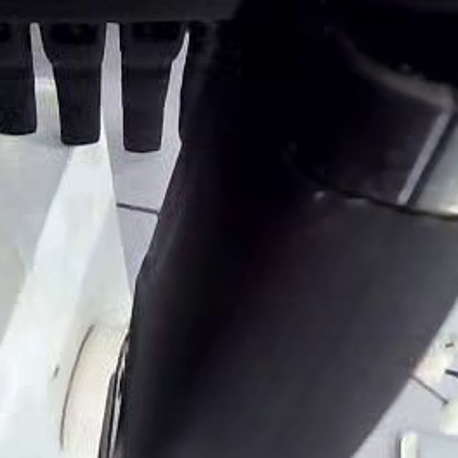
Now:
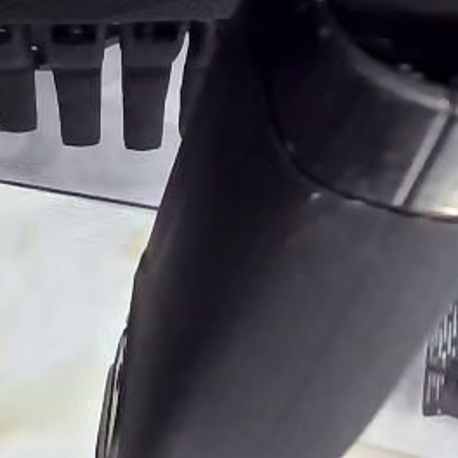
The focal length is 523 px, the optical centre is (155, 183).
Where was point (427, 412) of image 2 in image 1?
hidden
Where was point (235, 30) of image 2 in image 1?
on the gripper
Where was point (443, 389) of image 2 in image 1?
hidden
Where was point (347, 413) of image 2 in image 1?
on the gripper
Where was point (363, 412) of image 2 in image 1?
on the gripper
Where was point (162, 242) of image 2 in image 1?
on the gripper
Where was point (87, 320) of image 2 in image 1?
out of view
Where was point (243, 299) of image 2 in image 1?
on the gripper
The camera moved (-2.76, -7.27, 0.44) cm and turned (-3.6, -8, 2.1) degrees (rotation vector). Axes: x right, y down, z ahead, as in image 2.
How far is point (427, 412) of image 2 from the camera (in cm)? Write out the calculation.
In image 1: hidden, so can't triangulate
Depth ≈ 57.8 cm
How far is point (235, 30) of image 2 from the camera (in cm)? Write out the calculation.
In image 1: it moves with the camera, so can't triangulate
Depth ≈ 5.3 cm
